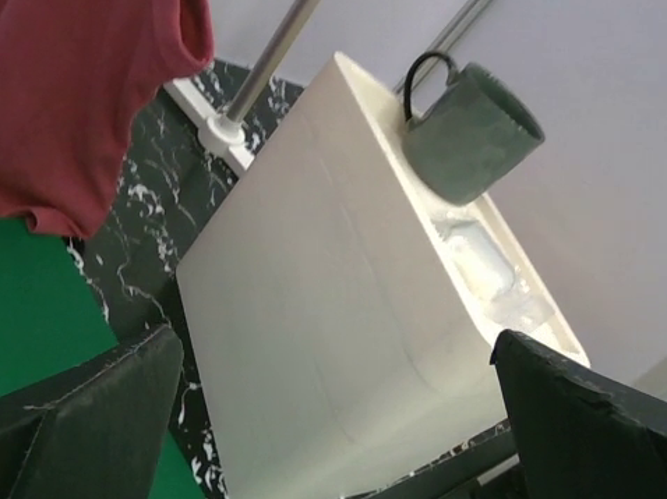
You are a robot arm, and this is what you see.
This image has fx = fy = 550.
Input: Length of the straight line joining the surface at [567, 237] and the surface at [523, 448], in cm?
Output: Just about 89.0 centimetres.
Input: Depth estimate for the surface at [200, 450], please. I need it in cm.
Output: About 45.4 centimetres from the camera.
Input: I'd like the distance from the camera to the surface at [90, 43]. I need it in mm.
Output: It's roughly 389 millimetres from the lens.
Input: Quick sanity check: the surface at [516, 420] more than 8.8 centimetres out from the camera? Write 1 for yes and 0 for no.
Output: 1
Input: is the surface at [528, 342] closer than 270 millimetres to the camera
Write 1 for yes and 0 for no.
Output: 1
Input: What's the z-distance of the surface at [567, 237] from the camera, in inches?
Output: The surface at [567, 237] sits about 36.8 inches away.
